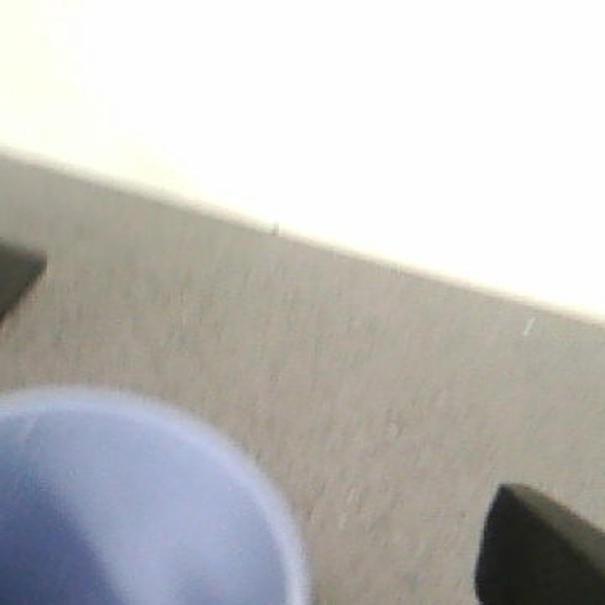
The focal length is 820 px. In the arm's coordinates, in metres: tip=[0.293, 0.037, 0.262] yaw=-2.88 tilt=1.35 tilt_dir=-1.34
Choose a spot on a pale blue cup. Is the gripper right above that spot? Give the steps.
Pale blue cup: pixel (84, 565)
Going straight down, the gripper lands: below the picture
Offset right in the picture ≈ -0.014 m
Offset up in the picture ≈ 0.064 m
Picture right, in the arm's axes = (cos(yaw), sin(yaw)) = (cos(-2.88), sin(-2.88)) = (-0.966, -0.259)
Picture up, in the arm's axes = (-sin(yaw), cos(yaw)) = (0.259, -0.966)
Move = offset right * picture right + offset up * picture up = -0.014 * (-0.966, -0.259) + 0.064 * (0.259, -0.966) = (0.030, -0.058) m
New position = tip + move = (0.293, 0.037) + (0.030, -0.058) = (0.323, -0.021) m
Distance to move = sqrt(0.030^2 + (-0.058)^2) = 0.065 m
Lined up (within 0.02 m)? 0.065 >= 0.02, so no
